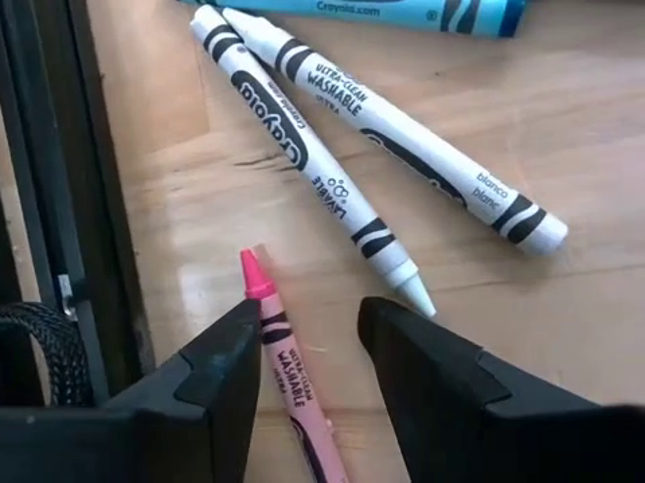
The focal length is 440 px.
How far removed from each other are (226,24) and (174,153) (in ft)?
0.119

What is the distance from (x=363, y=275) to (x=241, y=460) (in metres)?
0.050

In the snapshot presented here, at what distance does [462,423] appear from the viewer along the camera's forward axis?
6.8cm

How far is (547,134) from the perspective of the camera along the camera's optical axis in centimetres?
9.4

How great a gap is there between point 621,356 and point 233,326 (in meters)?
0.081

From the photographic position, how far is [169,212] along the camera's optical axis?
4.76 inches

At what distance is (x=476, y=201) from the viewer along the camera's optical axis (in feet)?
0.313

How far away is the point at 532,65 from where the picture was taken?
3.64 inches

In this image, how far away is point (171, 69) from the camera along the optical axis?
0.114 metres

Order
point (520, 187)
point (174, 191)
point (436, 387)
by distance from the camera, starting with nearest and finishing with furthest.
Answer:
1. point (436, 387)
2. point (520, 187)
3. point (174, 191)

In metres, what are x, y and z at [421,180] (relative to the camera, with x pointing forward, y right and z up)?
(0.101, 0.022, 0.014)

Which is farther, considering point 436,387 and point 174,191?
point 174,191

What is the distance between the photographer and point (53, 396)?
113mm

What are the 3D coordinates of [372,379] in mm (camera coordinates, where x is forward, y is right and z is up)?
(111, 12, -35)

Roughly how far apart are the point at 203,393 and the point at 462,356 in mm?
44

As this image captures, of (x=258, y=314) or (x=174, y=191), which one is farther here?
(x=174, y=191)

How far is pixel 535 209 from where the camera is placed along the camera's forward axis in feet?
0.304

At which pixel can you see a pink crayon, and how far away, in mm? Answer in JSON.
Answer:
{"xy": [278, 329], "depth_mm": 113}
